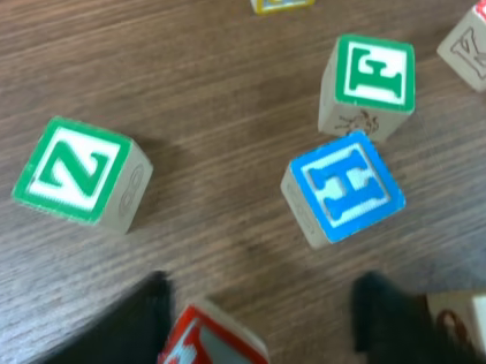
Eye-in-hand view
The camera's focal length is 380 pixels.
Operator: Locate a red-printed cube and estimate the distance from the camera (m).
Robot: [211, 344], 0.104 m
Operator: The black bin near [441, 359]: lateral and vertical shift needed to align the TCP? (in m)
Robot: No black bin in view, so I can't say.
